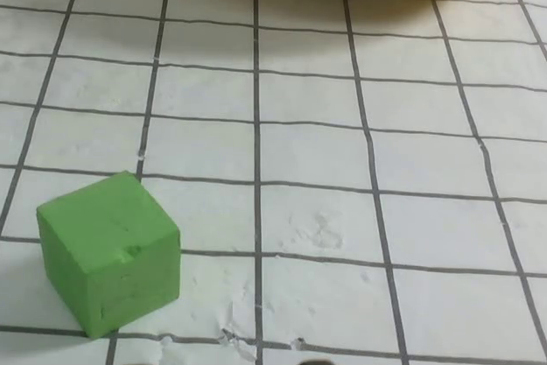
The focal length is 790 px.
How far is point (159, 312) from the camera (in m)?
0.27
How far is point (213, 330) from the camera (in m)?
0.26
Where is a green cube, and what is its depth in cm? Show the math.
Location: (108, 230)
Edges: (81, 189), (143, 314)
Span in pixels = √((143 - 81)² + (314 - 189)²) = 140 px
Actual span ≈ 4.6 cm
Distance = focal length × actual span / span in pixels = 790 × 4.6 / 140 = 26.0 cm
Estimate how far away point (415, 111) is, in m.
0.36
